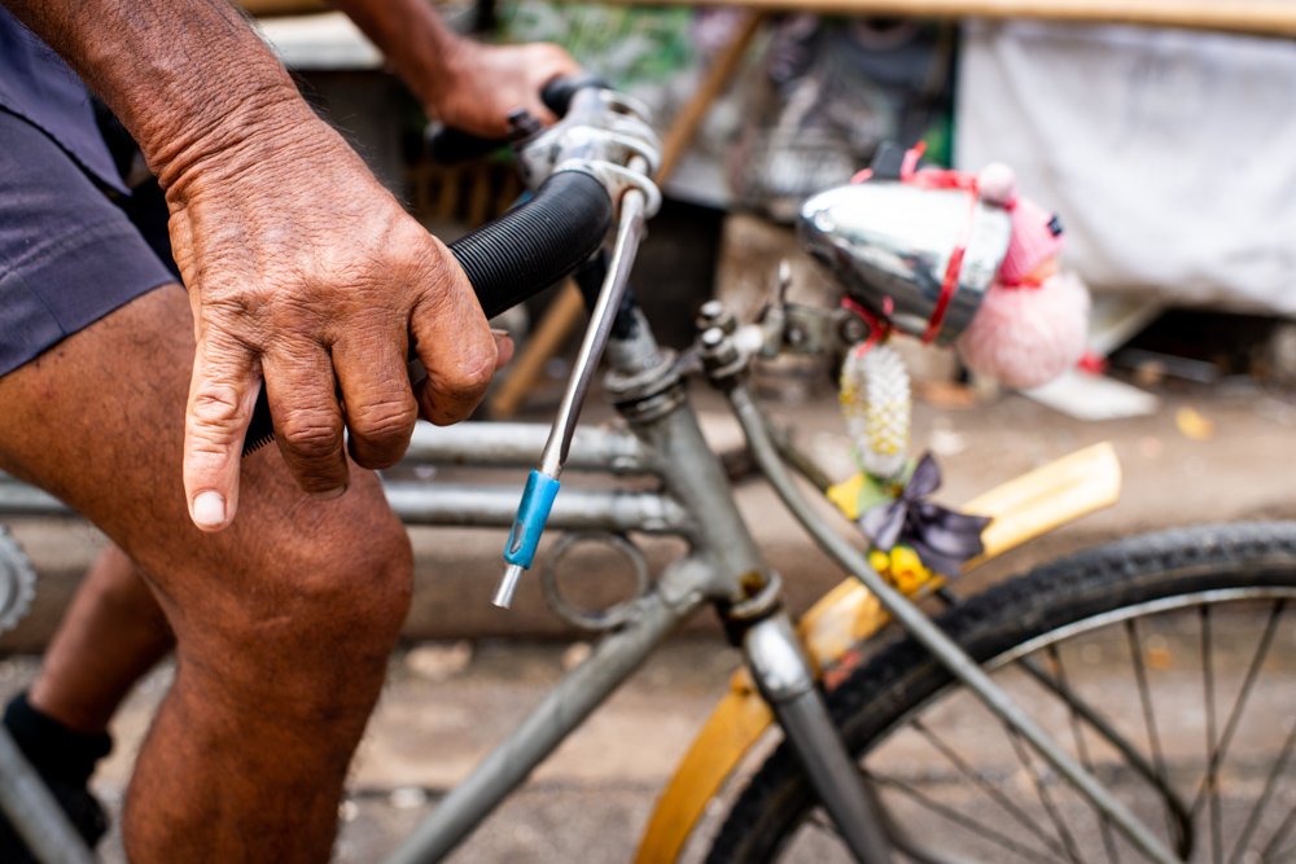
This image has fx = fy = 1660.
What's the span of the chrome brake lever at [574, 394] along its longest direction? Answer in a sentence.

My estimate is 0.186 m.

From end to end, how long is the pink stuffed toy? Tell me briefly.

Roughly 0.105 m.

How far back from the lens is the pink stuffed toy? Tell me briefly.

Depth: 0.787 m.

